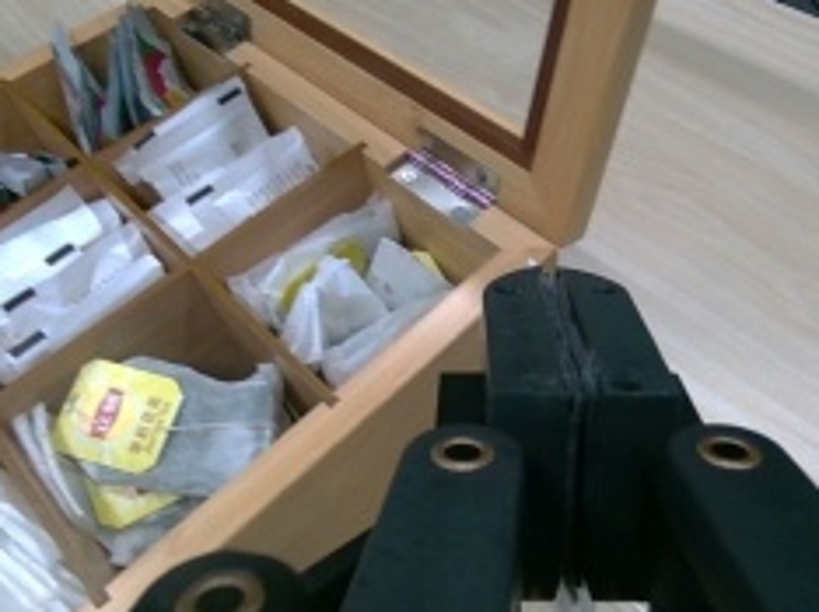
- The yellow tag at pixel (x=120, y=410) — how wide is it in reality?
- 0.031 m.
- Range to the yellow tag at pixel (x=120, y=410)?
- 0.218 m.
